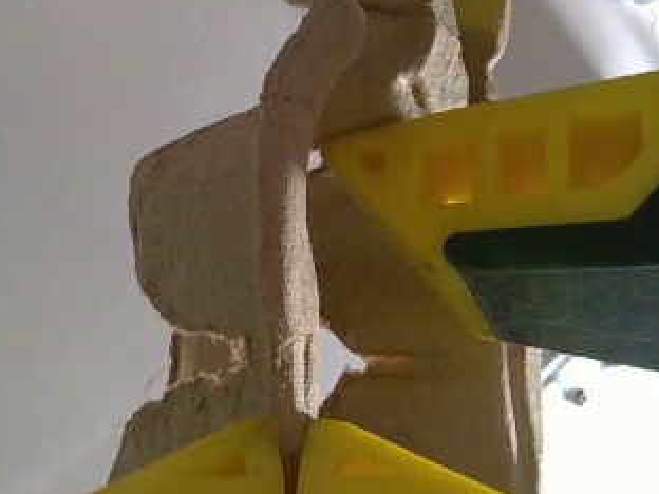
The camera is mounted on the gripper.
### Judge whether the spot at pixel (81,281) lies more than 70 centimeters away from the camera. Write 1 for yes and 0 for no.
0

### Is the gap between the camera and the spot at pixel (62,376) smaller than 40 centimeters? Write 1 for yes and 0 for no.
1

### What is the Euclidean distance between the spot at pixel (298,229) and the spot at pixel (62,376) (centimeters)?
23.6 centimeters

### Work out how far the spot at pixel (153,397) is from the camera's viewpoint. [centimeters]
32.4 centimeters

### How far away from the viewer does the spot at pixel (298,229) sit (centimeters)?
9.2 centimeters

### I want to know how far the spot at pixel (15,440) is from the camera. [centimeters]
29.4 centimeters

